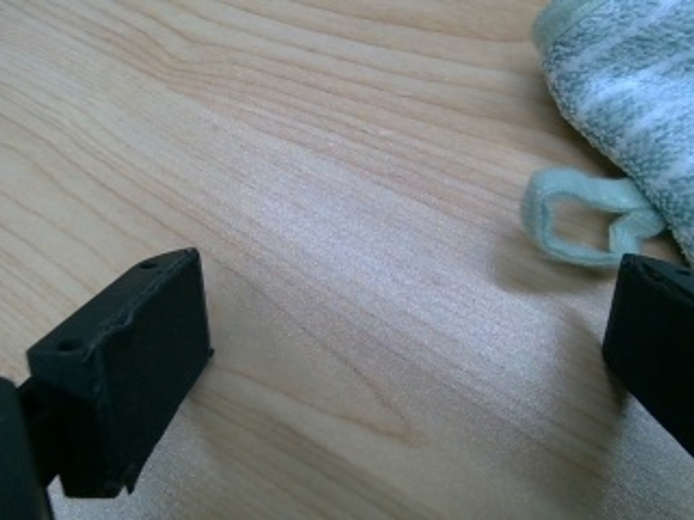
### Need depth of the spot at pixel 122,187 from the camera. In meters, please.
0.124 meters

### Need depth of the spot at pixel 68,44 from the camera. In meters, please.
0.146 meters

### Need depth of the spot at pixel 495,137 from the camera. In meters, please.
0.128 meters

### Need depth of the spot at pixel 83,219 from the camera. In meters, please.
0.120 meters

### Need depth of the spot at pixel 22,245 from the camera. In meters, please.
0.117 meters

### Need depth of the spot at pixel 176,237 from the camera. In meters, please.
0.117 meters

